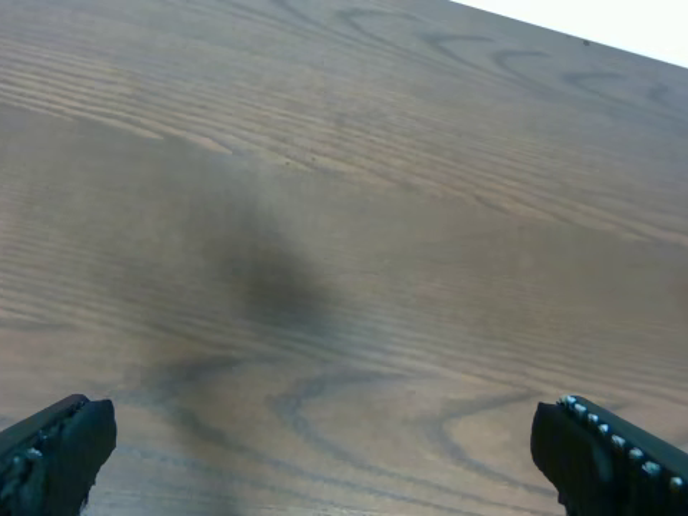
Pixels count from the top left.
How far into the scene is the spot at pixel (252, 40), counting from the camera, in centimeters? Somewhere near 50.0 centimeters.
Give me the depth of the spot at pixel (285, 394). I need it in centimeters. Roughly 33.2 centimeters.
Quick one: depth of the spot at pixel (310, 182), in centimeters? The camera is 42.7 centimeters from the spot at pixel (310, 182).
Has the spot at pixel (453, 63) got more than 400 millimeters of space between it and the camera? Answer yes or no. Yes
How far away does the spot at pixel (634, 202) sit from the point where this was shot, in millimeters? I'd say 529 millimeters.
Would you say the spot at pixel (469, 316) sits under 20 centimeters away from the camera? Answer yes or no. No
